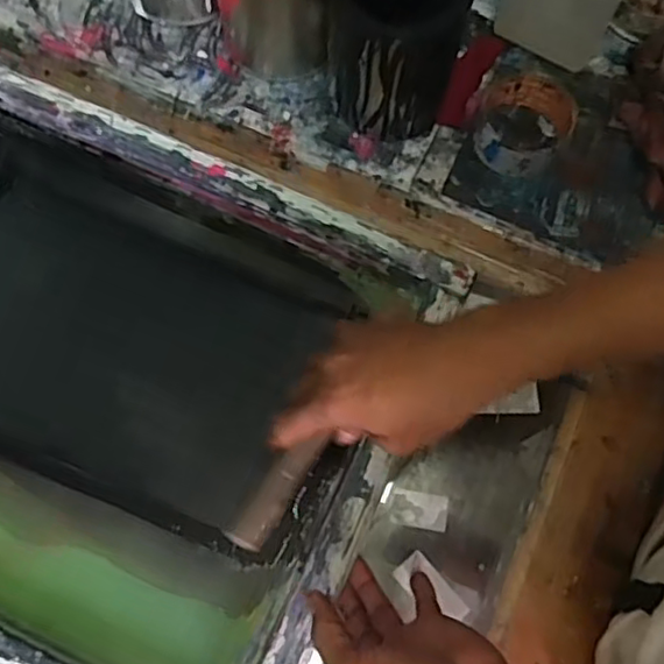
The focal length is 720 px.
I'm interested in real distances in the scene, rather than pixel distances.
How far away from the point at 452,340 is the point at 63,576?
0.329m

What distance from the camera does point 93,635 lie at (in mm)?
504

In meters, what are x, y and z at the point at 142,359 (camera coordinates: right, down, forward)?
(-0.145, 0.020, 0.551)

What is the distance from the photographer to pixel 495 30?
651 mm

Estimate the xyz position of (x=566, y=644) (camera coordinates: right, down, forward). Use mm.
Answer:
(166, 221, 515)

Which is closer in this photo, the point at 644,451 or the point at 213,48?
the point at 644,451

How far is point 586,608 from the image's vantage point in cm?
52.4

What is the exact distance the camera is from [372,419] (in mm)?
392

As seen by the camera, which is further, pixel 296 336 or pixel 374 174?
pixel 374 174

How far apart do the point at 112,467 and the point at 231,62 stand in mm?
367

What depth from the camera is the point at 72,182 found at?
0.596 meters

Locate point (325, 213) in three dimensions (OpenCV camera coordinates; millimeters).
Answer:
(-5, -93, 556)

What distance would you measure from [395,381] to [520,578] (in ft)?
0.776

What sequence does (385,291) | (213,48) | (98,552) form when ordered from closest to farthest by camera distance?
(98,552)
(385,291)
(213,48)

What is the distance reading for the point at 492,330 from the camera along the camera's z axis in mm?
375

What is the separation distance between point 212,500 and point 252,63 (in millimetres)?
379

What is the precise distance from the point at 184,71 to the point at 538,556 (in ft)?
1.642

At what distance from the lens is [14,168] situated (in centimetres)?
59.8

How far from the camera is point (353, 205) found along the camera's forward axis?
60.5cm

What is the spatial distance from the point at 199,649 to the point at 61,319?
26.2cm

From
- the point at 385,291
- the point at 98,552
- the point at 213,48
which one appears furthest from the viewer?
the point at 213,48

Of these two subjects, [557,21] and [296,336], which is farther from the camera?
[557,21]

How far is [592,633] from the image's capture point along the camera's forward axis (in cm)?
51.8
